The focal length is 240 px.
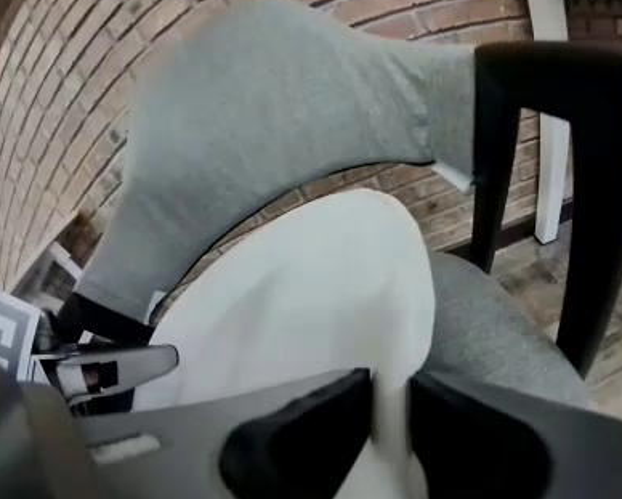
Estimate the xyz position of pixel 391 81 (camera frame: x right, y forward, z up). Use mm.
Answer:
(65, 189, 157)

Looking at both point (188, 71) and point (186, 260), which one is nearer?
point (188, 71)

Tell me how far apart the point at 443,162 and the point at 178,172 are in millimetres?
336

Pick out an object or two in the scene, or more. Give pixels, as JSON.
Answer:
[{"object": "cushion", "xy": [298, 289]}, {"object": "grey seat", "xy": [502, 328]}, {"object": "black armrest", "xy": [608, 169]}]

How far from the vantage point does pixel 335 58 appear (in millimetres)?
220

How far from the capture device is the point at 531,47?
0.06 m

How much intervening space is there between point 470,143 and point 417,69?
0.08 metres

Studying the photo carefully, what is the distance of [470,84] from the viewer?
0.12 meters

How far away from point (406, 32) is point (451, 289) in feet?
1.50

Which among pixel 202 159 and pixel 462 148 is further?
pixel 202 159

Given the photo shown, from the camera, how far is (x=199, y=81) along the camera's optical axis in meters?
0.29

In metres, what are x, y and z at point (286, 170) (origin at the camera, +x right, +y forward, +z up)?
(-0.036, 0.332, 0.106)

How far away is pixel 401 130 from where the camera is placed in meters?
0.22

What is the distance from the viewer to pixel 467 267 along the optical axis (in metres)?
0.21

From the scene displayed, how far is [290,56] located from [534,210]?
2.451ft

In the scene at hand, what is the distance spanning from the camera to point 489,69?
0.10 m

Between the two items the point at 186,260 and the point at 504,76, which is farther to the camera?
the point at 186,260

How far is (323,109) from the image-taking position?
0.871 feet
